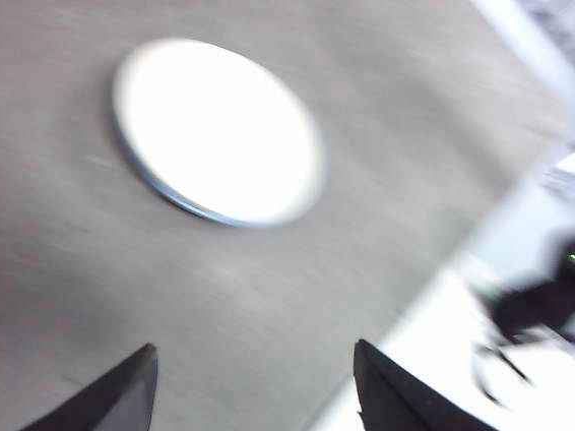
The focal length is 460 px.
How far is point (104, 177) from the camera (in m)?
0.406
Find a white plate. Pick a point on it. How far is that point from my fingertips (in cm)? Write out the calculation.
Where the fingertips would meet: pixel (261, 355), depth ≈ 12.3 cm
White plate: pixel (217, 132), depth ≈ 47.8 cm
Ahead = object depth − fingertip depth = 47.8 − 12.3 = 35.5 cm
Right of the fingertips ≈ -4.2 cm
Down from the fingertips ≈ -14.6 cm
Straight-line distance = √(ahead² + right² + down²) = √(35.5² + (-4.2)² + (-14.6)²) = 38.6 cm
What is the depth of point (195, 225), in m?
0.426
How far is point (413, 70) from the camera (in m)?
0.681
